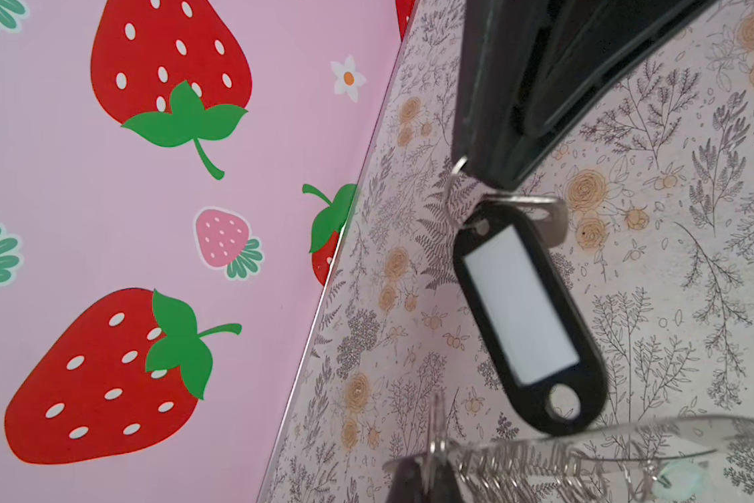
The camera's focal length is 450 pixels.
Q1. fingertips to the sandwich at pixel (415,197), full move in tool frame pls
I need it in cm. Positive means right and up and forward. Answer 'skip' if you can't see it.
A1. skip

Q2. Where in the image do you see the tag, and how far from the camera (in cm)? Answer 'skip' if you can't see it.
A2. (530,316), 9.3 cm

